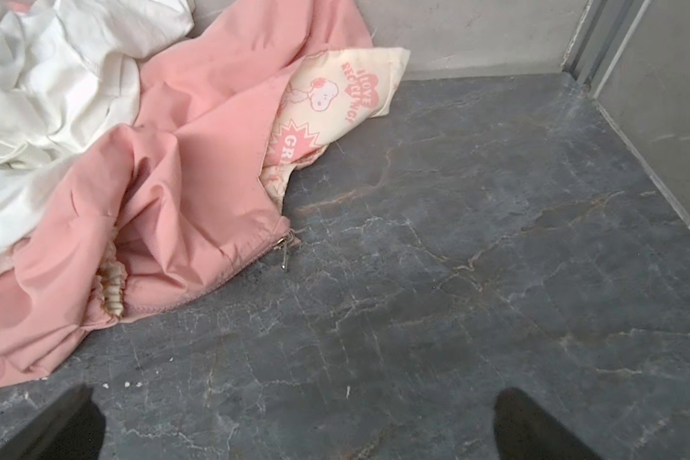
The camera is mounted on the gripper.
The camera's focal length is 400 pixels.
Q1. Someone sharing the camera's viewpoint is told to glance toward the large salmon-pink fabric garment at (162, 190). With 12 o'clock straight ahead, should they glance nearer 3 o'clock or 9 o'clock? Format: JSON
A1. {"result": "9 o'clock"}

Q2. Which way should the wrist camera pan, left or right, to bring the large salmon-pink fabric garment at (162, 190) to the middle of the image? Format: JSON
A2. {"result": "left"}

